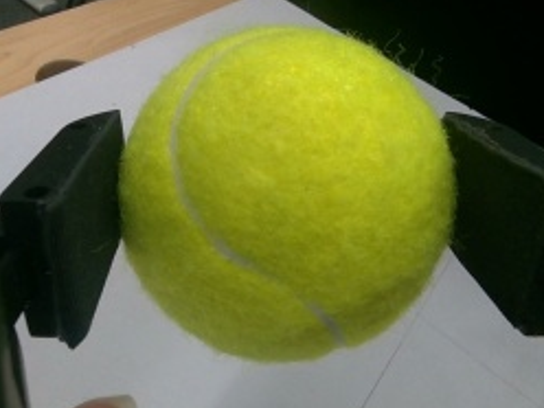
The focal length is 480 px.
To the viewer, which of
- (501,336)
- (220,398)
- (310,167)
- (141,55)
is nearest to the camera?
(310,167)

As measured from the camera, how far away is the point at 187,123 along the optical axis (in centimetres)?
9.0

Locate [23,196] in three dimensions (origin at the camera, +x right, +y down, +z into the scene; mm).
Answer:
(-40, -1, 74)

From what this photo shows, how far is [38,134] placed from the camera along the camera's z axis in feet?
0.997

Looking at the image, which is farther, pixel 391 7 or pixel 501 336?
pixel 391 7

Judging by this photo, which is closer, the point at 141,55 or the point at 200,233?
the point at 200,233

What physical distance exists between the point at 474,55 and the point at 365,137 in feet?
3.340

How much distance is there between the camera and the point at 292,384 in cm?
24.1

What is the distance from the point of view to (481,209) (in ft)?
0.320

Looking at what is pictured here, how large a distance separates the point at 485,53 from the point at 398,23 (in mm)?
223

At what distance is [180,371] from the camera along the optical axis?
23.0 centimetres

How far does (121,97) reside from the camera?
348 mm

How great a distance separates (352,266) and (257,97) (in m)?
0.035

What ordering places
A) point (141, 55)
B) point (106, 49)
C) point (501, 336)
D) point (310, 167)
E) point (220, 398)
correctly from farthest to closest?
point (106, 49) → point (141, 55) → point (501, 336) → point (220, 398) → point (310, 167)

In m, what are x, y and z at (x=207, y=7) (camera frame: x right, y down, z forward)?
(-0.071, -0.215, 0.509)

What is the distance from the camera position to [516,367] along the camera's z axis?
0.284 meters

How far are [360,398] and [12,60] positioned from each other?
1.193 ft

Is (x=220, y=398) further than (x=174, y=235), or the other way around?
(x=220, y=398)

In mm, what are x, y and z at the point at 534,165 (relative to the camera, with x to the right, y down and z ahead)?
(46, -7, 85)

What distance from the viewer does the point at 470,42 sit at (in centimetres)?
97.8

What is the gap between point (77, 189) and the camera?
0.081 m

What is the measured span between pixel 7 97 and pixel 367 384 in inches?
11.64

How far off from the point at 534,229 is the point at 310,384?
184 millimetres
